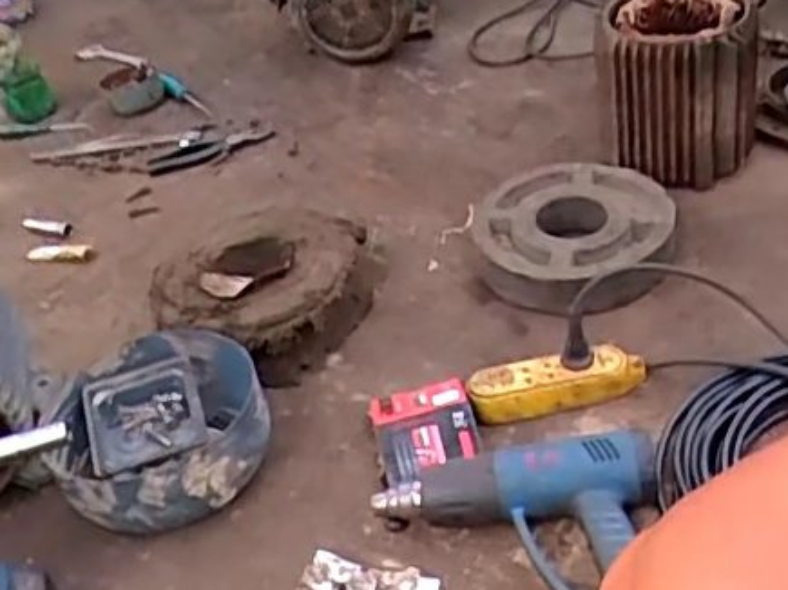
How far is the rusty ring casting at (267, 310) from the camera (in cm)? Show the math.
Opposite edges: (148, 296), (374, 296)
Real size ≈ 27.9 cm
Apparent size = 374 − 148 = 226 px
Focal length ≈ 1030 px
Depth = focal length × real size / apparent size = 1030 × 27.9 / 226 = 127.2 cm
